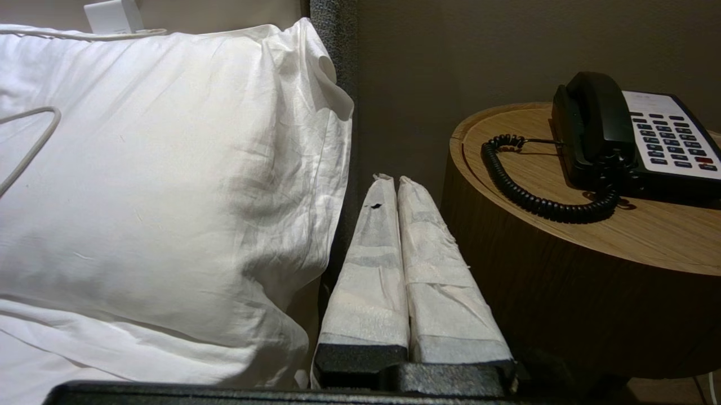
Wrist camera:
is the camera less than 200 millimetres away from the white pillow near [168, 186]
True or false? False
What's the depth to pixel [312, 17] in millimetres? Approx. 447 millimetres
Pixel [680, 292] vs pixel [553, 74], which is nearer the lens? Pixel [680, 292]
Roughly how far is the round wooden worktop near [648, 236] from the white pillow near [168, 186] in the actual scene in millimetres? Approx. 429 millimetres
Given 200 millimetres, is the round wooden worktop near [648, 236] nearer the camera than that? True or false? False
